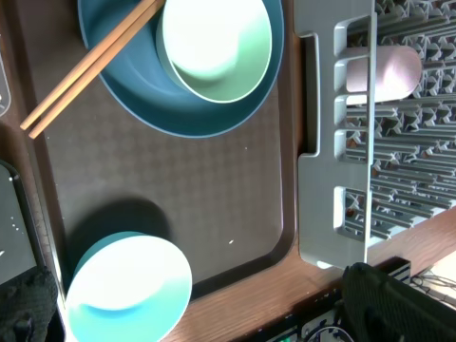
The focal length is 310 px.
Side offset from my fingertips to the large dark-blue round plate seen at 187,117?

1.0 centimetres to the left.

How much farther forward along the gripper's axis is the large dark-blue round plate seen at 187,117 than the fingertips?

Approximately 24.0 centimetres.

